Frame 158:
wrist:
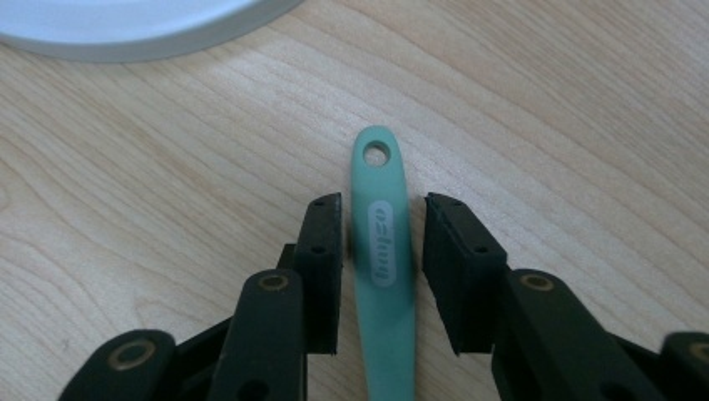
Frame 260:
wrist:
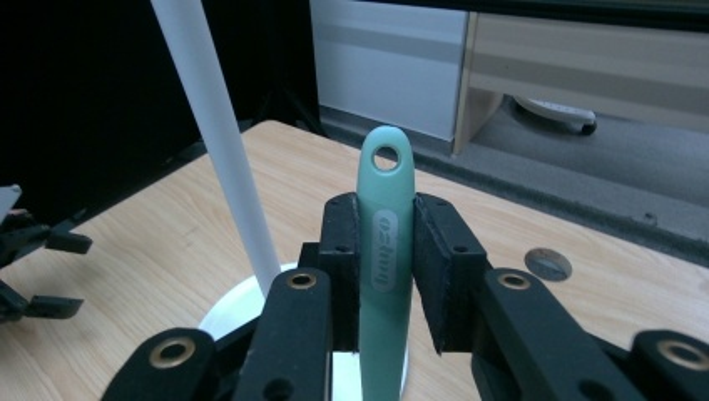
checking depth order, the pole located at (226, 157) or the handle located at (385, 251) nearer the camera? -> Pretty sure it's the handle.
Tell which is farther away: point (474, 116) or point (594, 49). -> That's point (474, 116).
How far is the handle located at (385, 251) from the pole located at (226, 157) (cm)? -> The distance is about 11.9 cm.
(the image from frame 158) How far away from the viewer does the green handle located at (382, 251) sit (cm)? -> Maybe 10.5 cm.
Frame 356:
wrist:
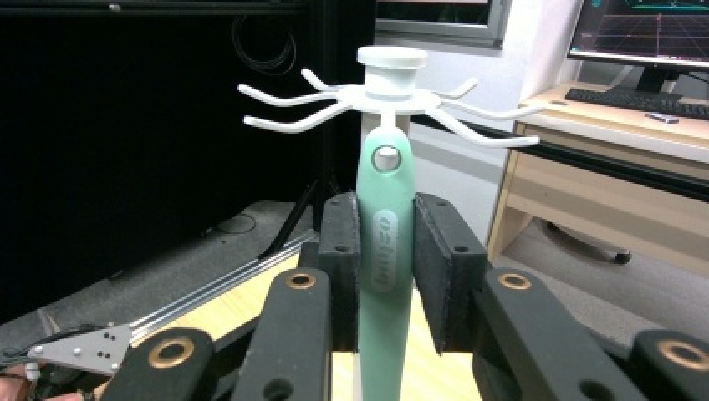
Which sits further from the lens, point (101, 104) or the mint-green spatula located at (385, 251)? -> I'd go with point (101, 104).
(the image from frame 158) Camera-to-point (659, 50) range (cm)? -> Close to 11.2 cm.
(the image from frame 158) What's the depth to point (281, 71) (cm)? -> It's roughly 11.6 cm from the lens.
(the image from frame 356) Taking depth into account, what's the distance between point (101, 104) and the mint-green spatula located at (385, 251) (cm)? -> Looks like 138.7 cm.
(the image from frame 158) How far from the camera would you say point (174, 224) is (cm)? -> Around 11.5 cm.
